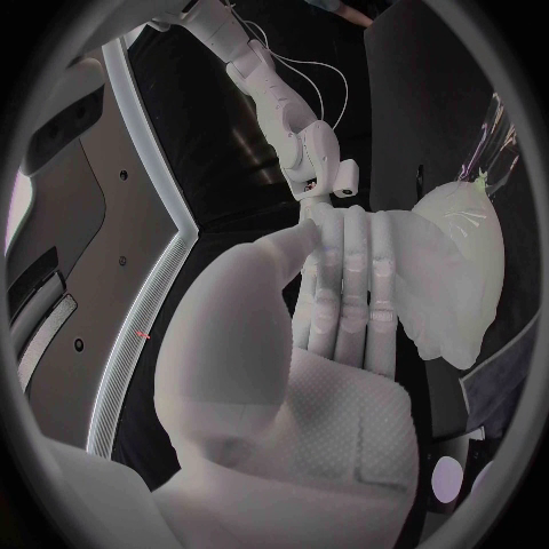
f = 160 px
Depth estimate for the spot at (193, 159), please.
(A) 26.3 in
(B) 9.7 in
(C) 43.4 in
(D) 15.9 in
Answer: C
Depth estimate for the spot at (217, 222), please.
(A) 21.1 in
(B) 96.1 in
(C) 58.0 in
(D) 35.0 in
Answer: C
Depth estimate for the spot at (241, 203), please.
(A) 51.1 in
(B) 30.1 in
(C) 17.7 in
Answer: A
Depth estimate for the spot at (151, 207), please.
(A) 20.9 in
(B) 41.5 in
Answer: B
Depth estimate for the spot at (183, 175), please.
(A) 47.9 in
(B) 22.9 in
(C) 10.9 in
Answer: A
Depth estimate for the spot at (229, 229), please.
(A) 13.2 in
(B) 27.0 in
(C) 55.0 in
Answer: C
